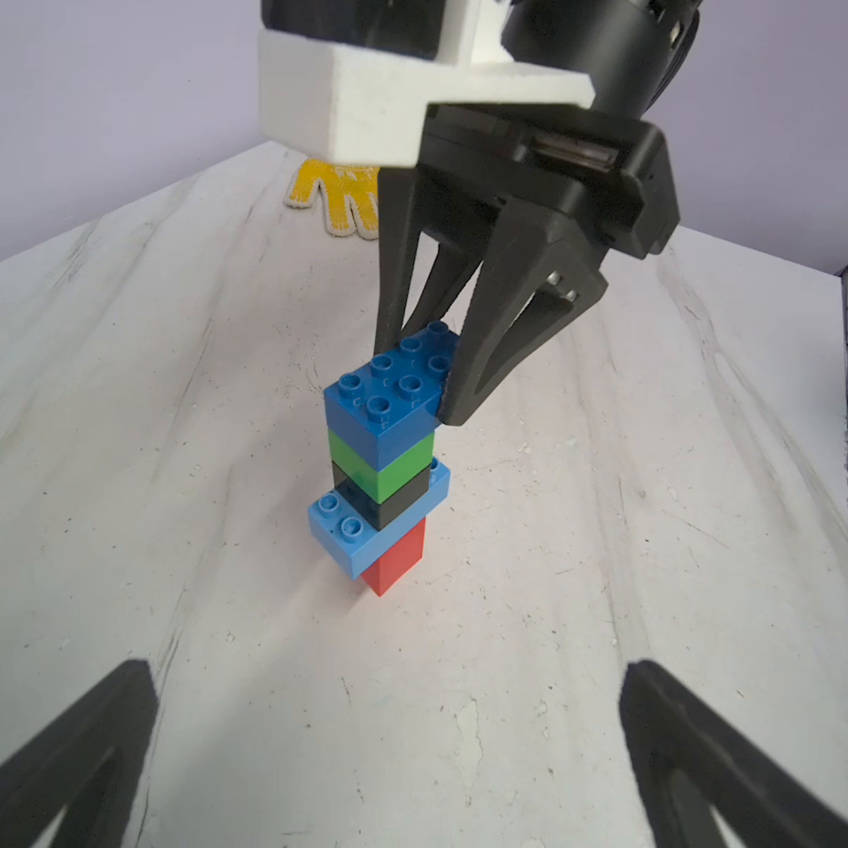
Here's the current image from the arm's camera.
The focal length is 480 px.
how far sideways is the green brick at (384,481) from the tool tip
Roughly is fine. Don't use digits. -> Five millimetres to the left.
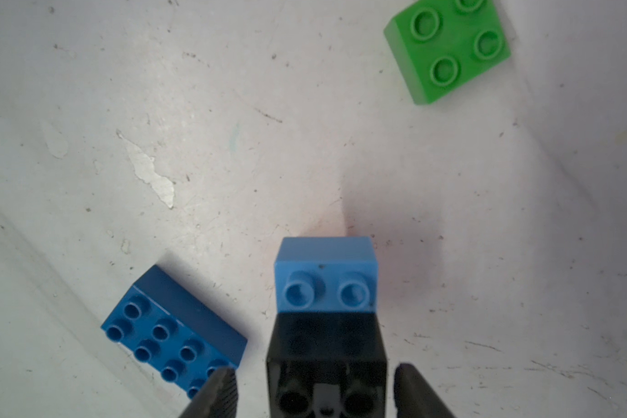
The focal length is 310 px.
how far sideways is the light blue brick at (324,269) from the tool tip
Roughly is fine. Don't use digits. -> Three millimetres to the right.
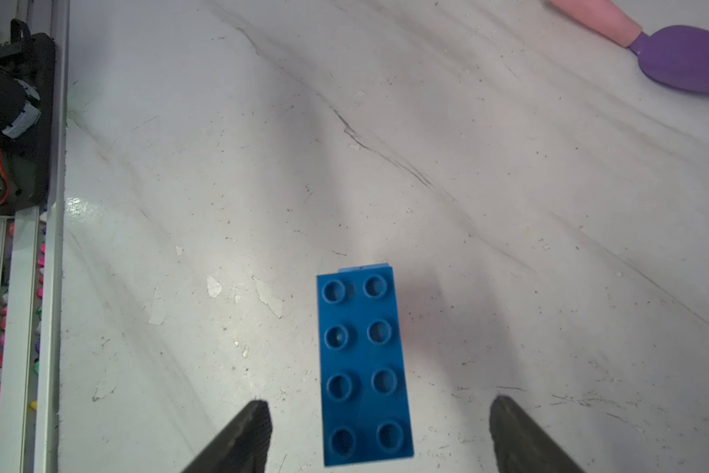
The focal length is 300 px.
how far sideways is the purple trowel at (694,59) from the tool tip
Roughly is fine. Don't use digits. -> Two hundred eighty-two millimetres to the right.
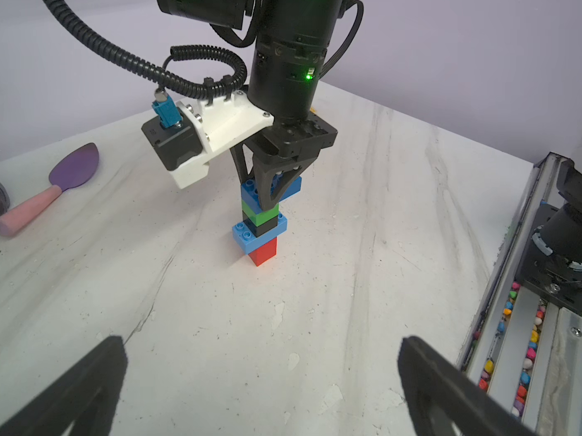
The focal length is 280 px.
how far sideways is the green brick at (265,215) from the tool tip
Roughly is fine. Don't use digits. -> Three millimetres to the left.
